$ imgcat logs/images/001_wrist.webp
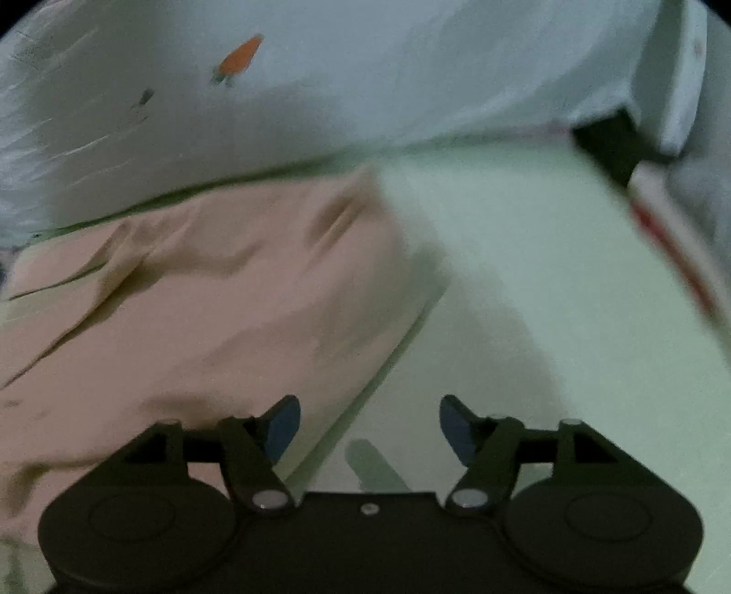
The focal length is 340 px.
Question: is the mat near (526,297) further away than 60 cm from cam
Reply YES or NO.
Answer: NO.

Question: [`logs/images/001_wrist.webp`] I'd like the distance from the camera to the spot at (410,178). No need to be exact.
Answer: Roughly 36 cm.

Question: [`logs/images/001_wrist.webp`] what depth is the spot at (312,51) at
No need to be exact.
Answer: Roughly 26 cm.

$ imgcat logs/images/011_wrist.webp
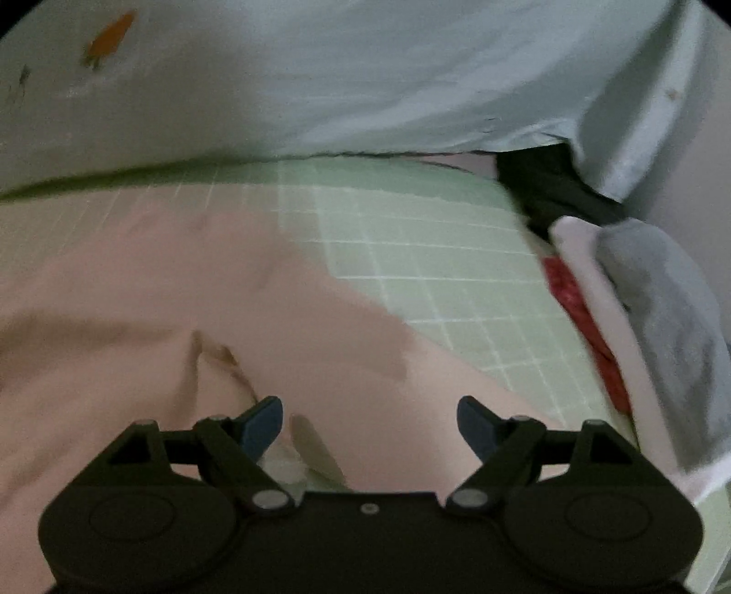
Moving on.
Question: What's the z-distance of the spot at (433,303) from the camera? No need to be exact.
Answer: Roughly 28 cm.

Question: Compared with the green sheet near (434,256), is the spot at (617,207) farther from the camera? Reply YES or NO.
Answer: YES.

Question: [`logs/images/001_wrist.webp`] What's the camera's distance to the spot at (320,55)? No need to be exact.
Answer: Roughly 26 cm.

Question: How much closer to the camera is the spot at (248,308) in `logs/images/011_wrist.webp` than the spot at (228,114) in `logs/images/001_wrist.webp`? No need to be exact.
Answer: 8 cm.

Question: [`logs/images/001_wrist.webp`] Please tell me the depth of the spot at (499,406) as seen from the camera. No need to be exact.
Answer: Roughly 19 cm.

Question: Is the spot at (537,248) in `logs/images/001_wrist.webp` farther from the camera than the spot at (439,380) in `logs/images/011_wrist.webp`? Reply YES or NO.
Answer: YES.

